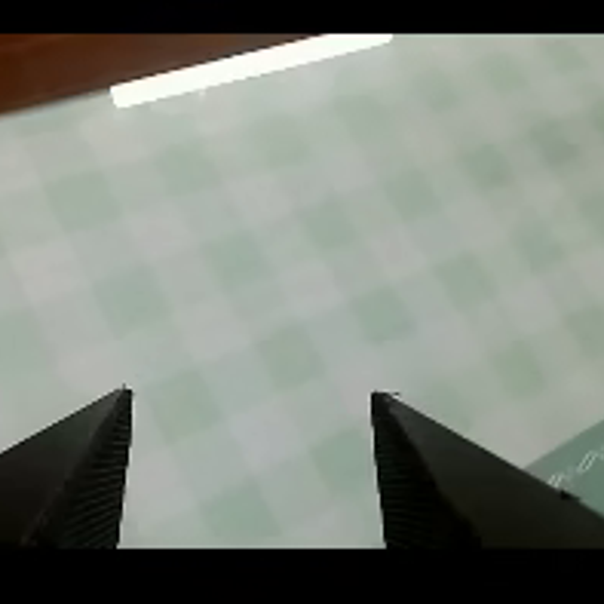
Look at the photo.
<question>Please tell me the depth of the spot at pixel <596, 501> as seen from the camera.
(A) 510mm
(B) 146mm
(C) 273mm
(D) 78mm</question>
<answer>(A)</answer>
<question>Need depth of the spot at pixel <525, 452> from the camera.
(A) 508mm
(B) 341mm</question>
<answer>(A)</answer>
<question>Find the distance between the spot at pixel <121, 347> and the camera.
(A) 445mm
(B) 203mm
(C) 93mm</question>
<answer>(A)</answer>
